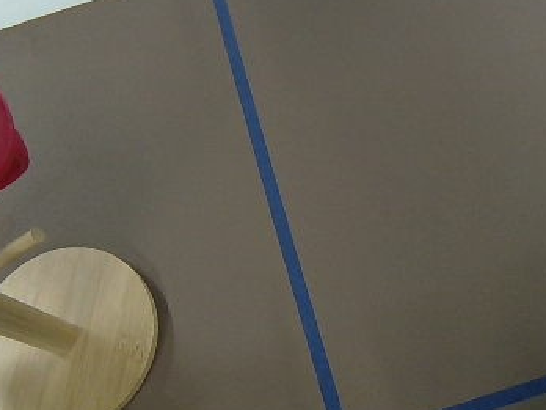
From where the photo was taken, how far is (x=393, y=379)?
46.8cm

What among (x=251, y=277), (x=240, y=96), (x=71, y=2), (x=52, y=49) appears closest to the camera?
(x=251, y=277)

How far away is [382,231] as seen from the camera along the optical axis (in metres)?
0.50

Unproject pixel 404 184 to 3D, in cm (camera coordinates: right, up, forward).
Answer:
(9.3, 1.4, 51.1)

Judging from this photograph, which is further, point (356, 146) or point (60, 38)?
point (60, 38)

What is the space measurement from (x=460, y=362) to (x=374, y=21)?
267 mm

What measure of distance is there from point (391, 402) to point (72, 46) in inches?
14.77

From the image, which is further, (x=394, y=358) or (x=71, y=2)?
(x=71, y=2)

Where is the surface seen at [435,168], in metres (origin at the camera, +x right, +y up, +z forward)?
(0.115, 0.026, 0.510)

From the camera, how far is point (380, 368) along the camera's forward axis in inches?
18.59

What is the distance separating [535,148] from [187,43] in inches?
11.07

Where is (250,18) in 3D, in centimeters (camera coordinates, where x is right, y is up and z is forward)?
(-1.8, 14.8, 58.4)

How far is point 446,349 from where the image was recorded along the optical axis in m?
0.47

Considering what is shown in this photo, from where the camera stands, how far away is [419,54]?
544 millimetres

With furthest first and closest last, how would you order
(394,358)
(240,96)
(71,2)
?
(71,2) → (240,96) → (394,358)

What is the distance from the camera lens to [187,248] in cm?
52.7

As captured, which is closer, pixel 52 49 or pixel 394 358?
pixel 394 358

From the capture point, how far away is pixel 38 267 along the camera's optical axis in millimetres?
532

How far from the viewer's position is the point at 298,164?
53.3 centimetres

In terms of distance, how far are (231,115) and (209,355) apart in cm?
17.9

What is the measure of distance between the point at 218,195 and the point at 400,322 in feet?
0.53

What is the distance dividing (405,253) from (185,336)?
0.16m

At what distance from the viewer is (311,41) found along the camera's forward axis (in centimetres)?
56.6
